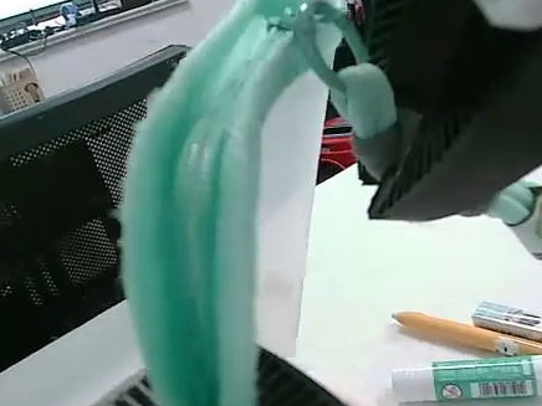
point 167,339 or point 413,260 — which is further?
point 413,260

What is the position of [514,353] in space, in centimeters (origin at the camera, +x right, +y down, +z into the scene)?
(14.8, 9.2, 34.4)

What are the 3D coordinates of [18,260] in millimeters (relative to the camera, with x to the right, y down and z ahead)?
(-235, 53, 511)

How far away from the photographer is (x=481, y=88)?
0.094m

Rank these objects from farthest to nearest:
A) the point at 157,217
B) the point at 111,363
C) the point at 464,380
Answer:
the point at 111,363 → the point at 464,380 → the point at 157,217

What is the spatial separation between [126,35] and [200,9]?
40.0cm

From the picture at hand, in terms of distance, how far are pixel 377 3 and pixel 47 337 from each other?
19.93 inches

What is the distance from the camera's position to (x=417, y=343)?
1.265ft

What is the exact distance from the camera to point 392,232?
546mm

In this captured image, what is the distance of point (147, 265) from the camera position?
88 mm

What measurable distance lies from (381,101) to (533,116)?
39 mm

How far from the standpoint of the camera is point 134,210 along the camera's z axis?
0.290ft

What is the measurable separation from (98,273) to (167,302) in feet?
1.644

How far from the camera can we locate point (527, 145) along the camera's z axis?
0.311 ft

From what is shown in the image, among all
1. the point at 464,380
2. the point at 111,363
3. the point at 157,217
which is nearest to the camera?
the point at 157,217

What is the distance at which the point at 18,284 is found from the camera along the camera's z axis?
0.516m

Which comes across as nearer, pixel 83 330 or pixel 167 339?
pixel 167 339

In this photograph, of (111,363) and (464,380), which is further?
(111,363)

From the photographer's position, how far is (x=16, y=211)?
48.4cm

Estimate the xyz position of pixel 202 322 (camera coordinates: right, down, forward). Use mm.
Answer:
(-11, 19, 89)

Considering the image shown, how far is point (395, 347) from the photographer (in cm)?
39.0

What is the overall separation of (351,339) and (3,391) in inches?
11.29
